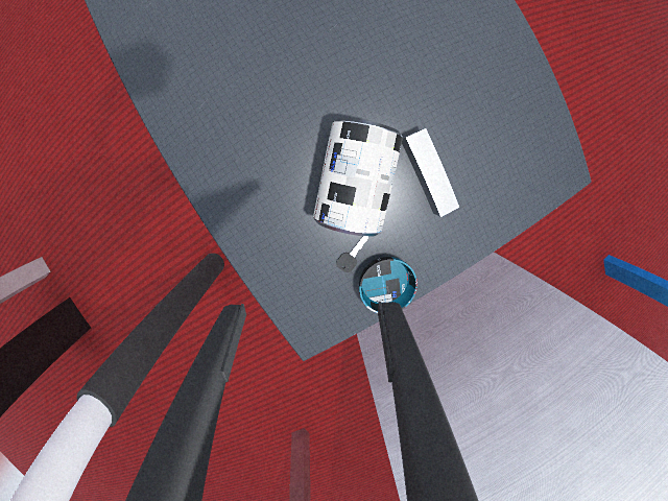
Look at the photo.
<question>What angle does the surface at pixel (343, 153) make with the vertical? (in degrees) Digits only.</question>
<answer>54</answer>
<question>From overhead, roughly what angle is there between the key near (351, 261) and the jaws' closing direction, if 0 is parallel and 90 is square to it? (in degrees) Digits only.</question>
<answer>52</answer>
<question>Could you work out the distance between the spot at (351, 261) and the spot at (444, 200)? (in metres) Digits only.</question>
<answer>0.13</answer>
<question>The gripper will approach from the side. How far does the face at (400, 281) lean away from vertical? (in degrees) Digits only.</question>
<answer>90</answer>
